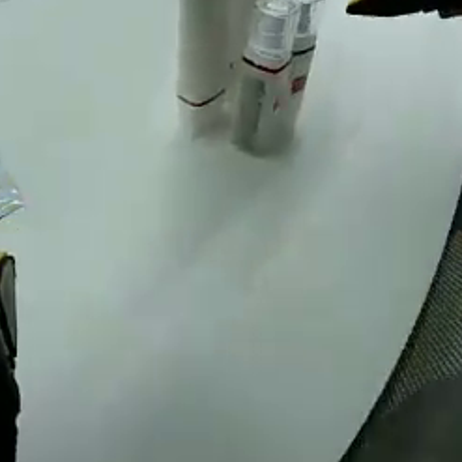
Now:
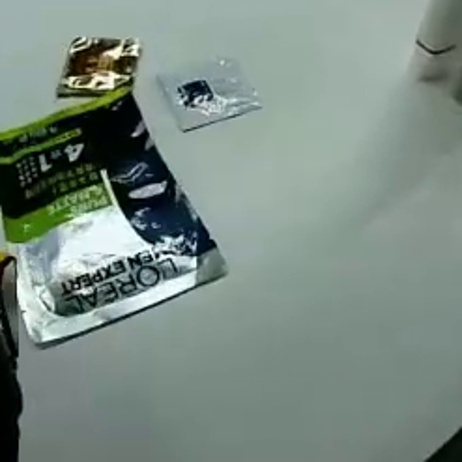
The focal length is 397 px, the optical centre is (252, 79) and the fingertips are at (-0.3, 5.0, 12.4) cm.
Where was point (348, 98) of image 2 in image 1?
[113, 174]
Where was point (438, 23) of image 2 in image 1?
[195, 71]
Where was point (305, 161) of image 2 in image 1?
[70, 258]
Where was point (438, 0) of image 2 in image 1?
[188, 47]
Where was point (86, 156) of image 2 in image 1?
out of view
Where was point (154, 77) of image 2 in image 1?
out of view
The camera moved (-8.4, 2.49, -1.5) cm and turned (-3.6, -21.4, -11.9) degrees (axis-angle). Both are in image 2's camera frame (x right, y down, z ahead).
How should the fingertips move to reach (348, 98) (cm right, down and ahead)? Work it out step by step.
Same point in image 1: (113, 174)
Lens distortion: too large to triangulate
Depth ≈ 31.0 cm
Right of the camera ≈ 7.7 cm
Down from the camera ≈ 1.5 cm
Offset = (right, down, depth) - fingertips = (7.7, 1.5, 31.0) - (-0.3, 5.0, 12.4) = (8.0, -3.5, 18.6) cm
Is that point where the fingertips would close? no
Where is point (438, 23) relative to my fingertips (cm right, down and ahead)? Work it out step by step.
Same point in image 1: (195, 71)
Lens distortion: too large to triangulate
Depth ≈ 29.3 cm
Right of the camera ≈ 15.1 cm
Down from the camera ≈ -4.5 cm
Offset = (right, down, depth) - fingertips = (15.1, -4.5, 29.3) - (-0.3, 5.0, 12.4) = (15.4, -9.5, 16.9) cm
Is that point where the fingertips would close? no
